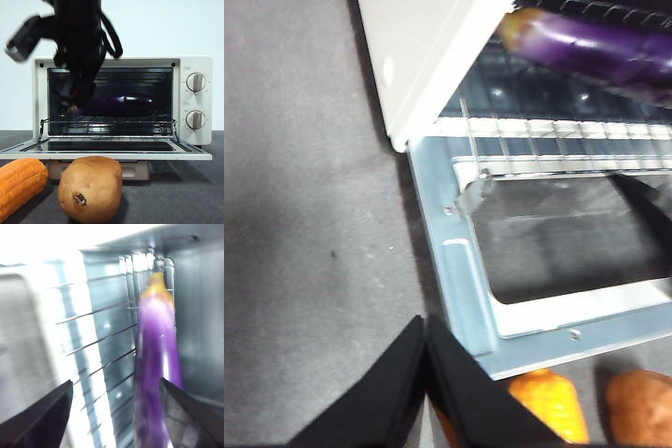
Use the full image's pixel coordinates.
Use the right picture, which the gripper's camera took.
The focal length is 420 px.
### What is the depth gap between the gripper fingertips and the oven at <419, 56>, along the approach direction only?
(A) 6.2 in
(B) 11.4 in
A

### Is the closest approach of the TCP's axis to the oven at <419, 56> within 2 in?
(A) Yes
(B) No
B

